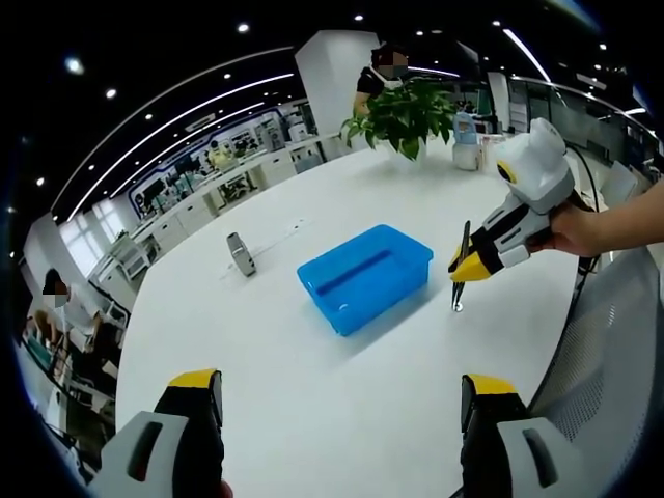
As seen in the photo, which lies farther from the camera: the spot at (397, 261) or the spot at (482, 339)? The spot at (397, 261) is the farther one.
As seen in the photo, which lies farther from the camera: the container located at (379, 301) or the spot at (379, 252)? The spot at (379, 252) is the farther one.
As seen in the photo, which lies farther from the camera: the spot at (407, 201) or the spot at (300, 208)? The spot at (300, 208) is the farther one.
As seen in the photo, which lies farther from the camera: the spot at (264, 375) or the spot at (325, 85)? The spot at (325, 85) is the farther one.
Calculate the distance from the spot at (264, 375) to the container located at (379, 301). About 0.185 metres.
